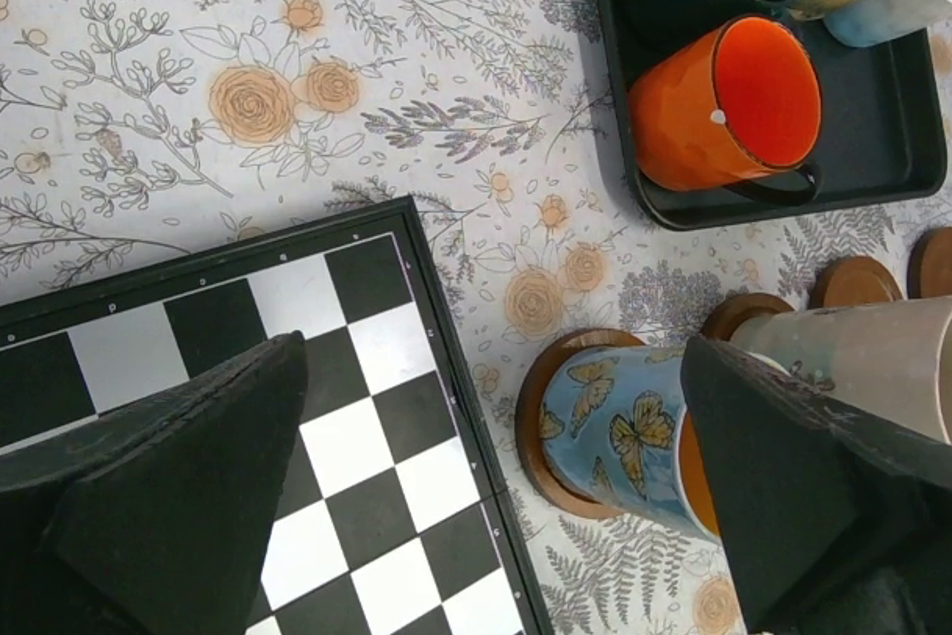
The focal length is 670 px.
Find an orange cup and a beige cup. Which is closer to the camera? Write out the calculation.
Orange cup: pixel (721, 150), depth ≈ 36.9 cm
Beige cup: pixel (919, 358), depth ≈ 32.1 cm
Depths: 32.1 < 36.9
Answer: beige cup
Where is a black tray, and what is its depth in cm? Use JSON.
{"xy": [877, 154], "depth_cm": 55.5}
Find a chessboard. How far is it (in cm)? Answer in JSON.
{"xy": [394, 560], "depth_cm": 31.6}
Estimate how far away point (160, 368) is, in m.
0.277
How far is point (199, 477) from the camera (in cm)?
9.4
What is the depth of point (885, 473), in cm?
7.8
